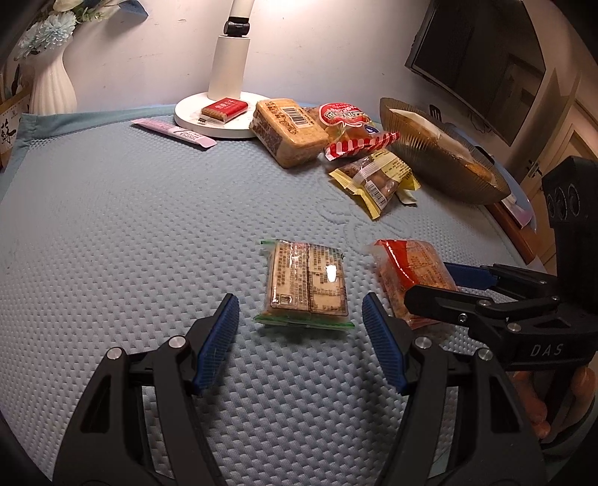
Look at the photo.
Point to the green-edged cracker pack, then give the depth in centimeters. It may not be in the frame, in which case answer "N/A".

(307, 283), 12.3 cm

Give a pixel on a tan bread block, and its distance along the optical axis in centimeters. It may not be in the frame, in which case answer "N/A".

(287, 131), 20.0 cm

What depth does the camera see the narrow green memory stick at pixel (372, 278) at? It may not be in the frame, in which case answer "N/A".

N/A

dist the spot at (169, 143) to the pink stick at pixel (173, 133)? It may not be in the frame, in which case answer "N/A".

~1.3 cm.

